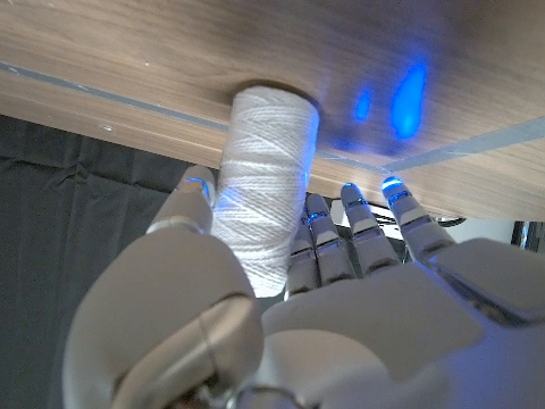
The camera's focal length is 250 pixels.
From the camera's viewpoint, is the table at (135, 51) closer in than the point at (178, 94)? Return a boolean. true
I need the actual distance from the point at (325, 132) to the table at (135, 51), not the on-screen one. Answer in centimeters. The distance of the point at (325, 132) from the table at (135, 51) is about 11.8 cm.
Tell me the distance from the viewpoint to the point at (265, 41). Answer in centimeters. The point at (265, 41) has a depth from the camera of 10.0 cm.
